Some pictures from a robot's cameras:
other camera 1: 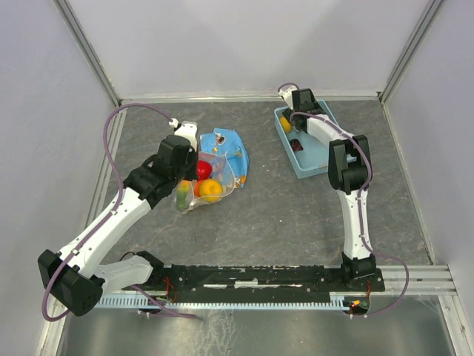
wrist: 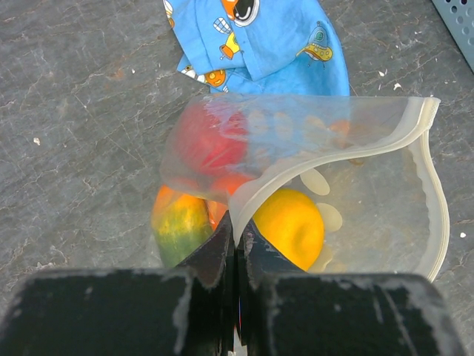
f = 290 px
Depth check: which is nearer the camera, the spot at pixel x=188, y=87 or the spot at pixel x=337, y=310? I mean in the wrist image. The spot at pixel x=337, y=310.
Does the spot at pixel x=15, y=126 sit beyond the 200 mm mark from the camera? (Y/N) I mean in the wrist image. Y.
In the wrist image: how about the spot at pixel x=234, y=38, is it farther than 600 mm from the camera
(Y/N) N.
